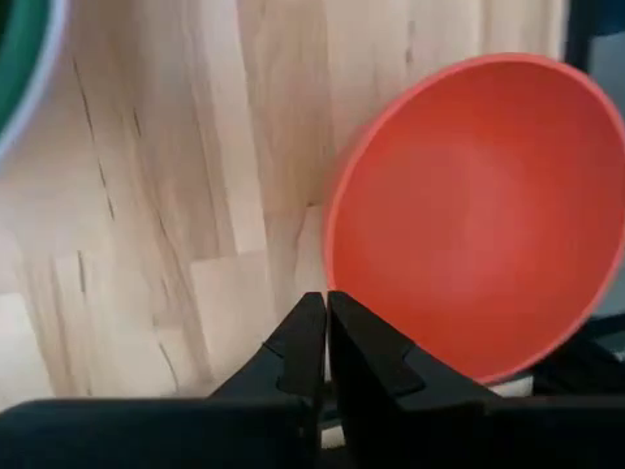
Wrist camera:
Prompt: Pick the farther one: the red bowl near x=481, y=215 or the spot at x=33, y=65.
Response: The red bowl near x=481, y=215

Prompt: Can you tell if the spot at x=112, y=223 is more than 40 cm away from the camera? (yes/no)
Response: No

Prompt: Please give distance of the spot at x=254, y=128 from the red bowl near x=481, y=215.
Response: About 13.6 cm

